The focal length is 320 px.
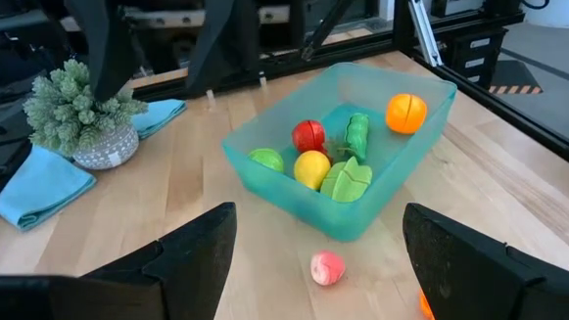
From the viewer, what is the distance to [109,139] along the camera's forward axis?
0.441 metres

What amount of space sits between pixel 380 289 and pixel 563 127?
195.3 centimetres

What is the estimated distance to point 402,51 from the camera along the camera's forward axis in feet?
2.160

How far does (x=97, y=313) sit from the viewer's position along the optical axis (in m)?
0.041

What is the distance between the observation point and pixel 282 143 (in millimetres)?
439

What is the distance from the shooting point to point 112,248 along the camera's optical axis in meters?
0.357

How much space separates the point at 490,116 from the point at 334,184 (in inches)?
10.86

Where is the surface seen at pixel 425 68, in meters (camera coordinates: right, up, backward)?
(0.267, 0.175, -0.593)

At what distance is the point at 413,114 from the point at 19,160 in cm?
59.3

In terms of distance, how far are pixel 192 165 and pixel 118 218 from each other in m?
0.116

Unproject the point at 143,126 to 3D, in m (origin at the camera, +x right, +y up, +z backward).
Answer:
(-0.239, 0.056, -0.543)

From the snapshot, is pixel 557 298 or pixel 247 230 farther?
pixel 247 230

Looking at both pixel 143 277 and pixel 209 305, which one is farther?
pixel 209 305

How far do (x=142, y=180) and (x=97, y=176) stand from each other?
7.9 centimetres

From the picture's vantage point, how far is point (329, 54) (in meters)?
0.653

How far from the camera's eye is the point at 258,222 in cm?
35.4

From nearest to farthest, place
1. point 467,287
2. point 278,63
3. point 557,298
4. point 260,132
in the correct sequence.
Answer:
point 557,298, point 467,287, point 260,132, point 278,63

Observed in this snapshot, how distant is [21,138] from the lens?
2413 mm

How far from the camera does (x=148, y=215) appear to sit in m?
0.389

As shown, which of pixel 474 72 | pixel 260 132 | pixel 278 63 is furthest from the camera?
pixel 474 72

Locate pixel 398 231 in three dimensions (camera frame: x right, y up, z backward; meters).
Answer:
(0.114, -0.072, -0.315)

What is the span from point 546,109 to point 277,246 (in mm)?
2122

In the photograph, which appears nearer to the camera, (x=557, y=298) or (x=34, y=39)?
(x=557, y=298)
